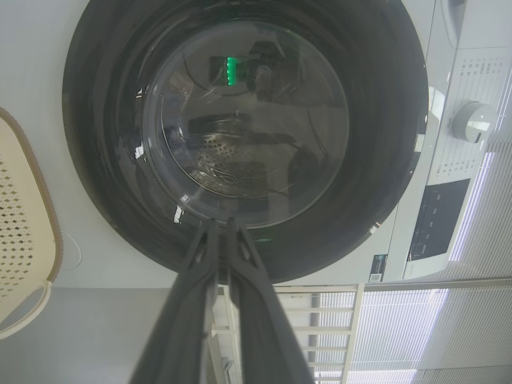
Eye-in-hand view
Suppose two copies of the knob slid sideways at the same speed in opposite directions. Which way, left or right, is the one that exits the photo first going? right
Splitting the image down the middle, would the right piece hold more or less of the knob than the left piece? more
